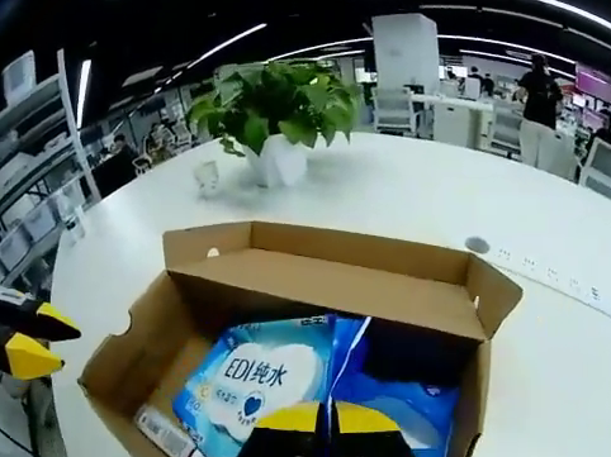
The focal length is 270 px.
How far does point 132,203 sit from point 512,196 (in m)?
1.17

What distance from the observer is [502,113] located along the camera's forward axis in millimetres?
2032

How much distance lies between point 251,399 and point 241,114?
1.638ft

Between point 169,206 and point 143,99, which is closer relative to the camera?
point 169,206

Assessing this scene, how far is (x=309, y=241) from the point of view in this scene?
34.9 cm

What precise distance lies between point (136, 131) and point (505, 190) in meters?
6.19

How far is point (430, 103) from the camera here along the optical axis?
2.57m

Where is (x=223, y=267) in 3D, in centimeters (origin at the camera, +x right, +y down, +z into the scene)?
(-8.6, 3.9, 26.9)

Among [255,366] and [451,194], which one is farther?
[451,194]

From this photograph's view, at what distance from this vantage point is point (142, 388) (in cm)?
20.2

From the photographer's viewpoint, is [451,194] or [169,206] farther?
[169,206]

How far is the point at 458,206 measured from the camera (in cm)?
44.2

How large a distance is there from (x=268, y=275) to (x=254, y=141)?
30.2cm

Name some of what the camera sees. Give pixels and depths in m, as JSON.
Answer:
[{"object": "wipes pack", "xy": [250, 376], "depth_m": 0.152}, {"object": "box", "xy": [327, 289], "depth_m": 0.218}]

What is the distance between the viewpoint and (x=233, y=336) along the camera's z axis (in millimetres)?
207

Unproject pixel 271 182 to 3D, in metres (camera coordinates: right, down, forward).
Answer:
(-0.080, -0.110, 0.629)

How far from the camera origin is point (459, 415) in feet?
0.37

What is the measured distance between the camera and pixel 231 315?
243 mm
